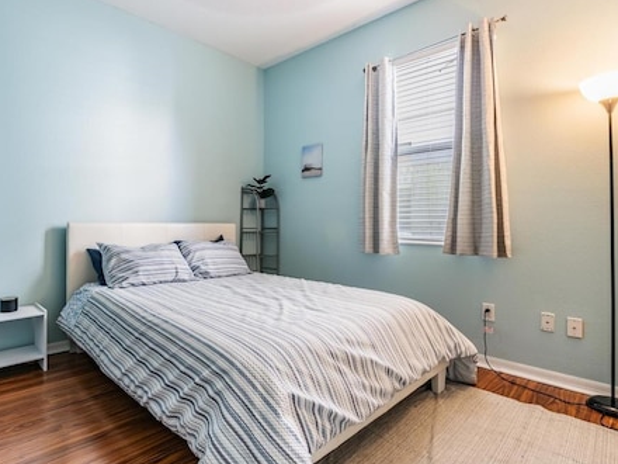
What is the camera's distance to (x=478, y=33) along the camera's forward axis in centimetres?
262

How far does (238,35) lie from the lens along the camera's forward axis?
3.31 metres

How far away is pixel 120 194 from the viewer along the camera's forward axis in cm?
283

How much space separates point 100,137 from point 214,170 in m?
1.13

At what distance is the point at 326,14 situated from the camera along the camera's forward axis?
9.92 feet

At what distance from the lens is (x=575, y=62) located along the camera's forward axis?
7.82 feet

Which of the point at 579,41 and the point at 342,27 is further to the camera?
the point at 342,27

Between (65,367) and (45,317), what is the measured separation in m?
0.38

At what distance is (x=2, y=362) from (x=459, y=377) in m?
2.85

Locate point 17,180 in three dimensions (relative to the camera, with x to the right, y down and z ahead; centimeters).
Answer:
(-203, -36, 227)

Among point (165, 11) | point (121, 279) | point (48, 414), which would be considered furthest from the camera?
point (165, 11)

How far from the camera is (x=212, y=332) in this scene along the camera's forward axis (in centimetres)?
151

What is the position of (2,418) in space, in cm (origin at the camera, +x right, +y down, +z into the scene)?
(-154, 93, 164)

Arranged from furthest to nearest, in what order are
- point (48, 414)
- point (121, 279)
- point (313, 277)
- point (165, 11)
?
point (313, 277)
point (165, 11)
point (121, 279)
point (48, 414)

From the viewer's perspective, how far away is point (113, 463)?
141 cm

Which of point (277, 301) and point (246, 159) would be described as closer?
point (277, 301)

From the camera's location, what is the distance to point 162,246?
9.06 ft

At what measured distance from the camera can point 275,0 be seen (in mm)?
2778

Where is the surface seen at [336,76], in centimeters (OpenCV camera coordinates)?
(23, -145, 342)

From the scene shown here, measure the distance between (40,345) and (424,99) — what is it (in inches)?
130

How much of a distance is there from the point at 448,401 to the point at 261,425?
1.39 meters

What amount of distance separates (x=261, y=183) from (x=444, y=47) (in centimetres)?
207
